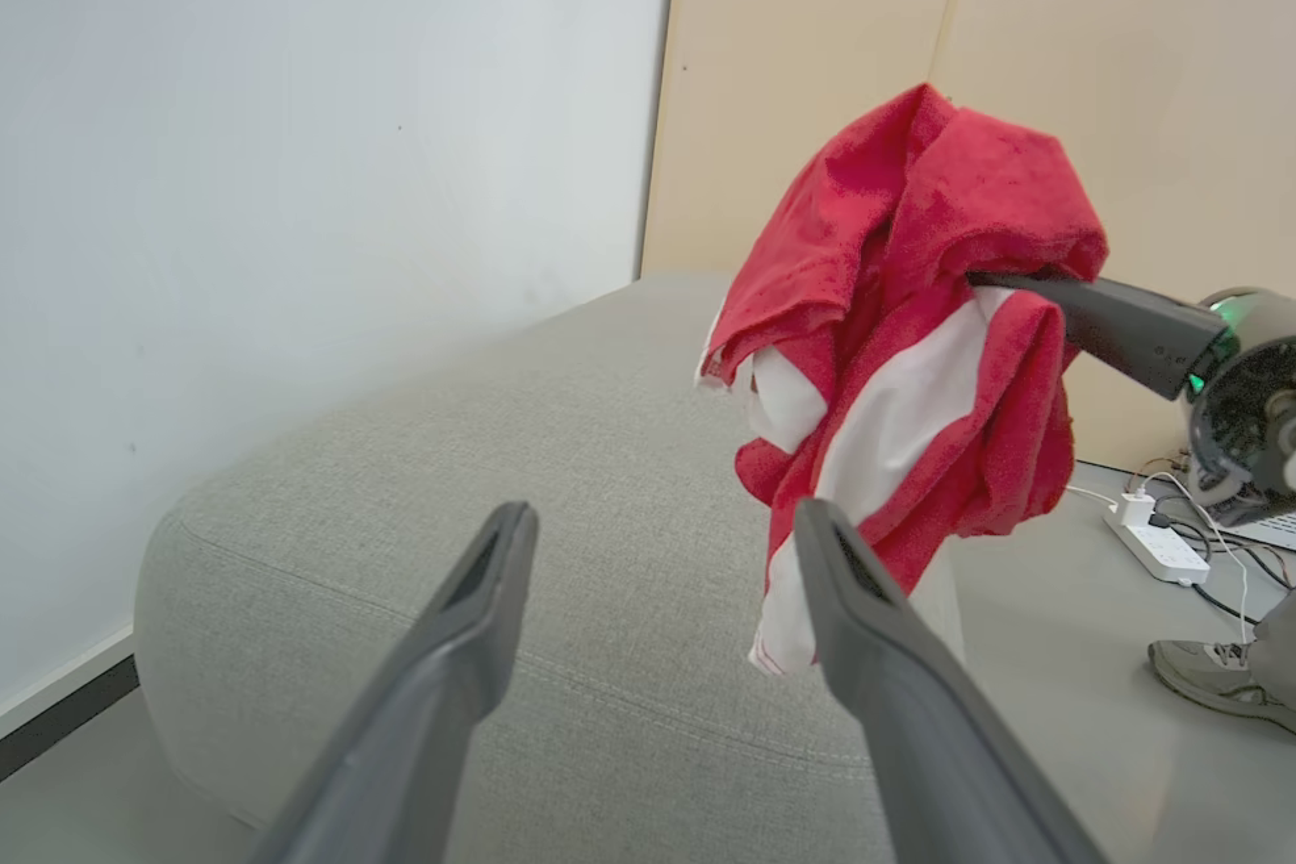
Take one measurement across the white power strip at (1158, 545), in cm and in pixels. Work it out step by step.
Actual size ≈ 18.5 cm
Opposite edges: (1119, 498), (1191, 585)
Size in the image = sqrt((1191 - 1119)^2 + (585 - 498)^2) = 113 px
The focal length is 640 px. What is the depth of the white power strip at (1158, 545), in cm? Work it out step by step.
Depth = focal length * actual size / size in the image = 640 * 18.5 / 113 = 104.8 cm
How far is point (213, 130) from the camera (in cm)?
59.1
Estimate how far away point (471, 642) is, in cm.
7.8
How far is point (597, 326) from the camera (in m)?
0.75
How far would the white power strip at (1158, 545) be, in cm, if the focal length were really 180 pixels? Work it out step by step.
Depth = focal length * actual size / size in the image = 180 * 18.5 / 113 = 29.5 cm
